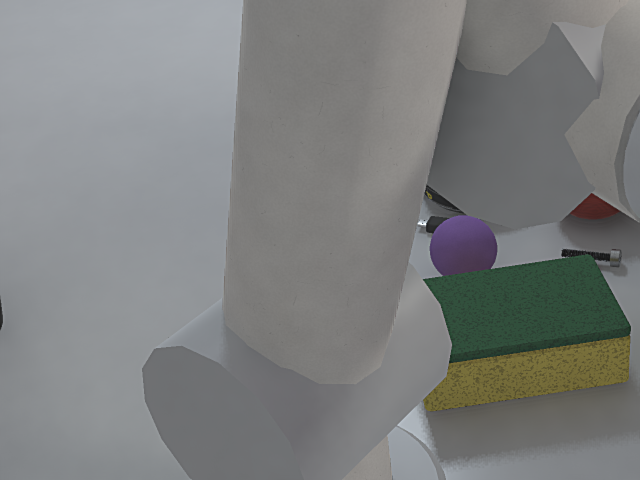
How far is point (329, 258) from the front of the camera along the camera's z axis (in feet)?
1.233

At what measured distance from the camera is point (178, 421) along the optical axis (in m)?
0.459

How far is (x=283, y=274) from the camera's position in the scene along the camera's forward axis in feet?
1.264

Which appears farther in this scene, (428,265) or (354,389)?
(428,265)

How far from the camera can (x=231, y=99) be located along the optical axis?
974 mm

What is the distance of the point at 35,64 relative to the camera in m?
1.101

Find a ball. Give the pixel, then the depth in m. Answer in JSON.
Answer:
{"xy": [463, 246], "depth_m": 0.672}

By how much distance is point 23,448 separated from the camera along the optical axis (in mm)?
617

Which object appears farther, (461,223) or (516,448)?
(461,223)

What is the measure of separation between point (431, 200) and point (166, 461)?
28.8 centimetres

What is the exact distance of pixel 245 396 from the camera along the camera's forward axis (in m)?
0.412

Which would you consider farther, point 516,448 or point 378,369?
point 516,448

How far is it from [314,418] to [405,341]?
5.8 cm

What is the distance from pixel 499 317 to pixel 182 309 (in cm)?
21.9

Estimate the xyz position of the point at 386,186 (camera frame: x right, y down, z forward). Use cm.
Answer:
(2.2, -1.8, 35.8)

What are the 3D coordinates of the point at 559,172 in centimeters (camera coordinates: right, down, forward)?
(8.1, -2.3, 36.8)

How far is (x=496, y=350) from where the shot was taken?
1.902ft

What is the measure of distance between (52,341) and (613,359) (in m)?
0.348
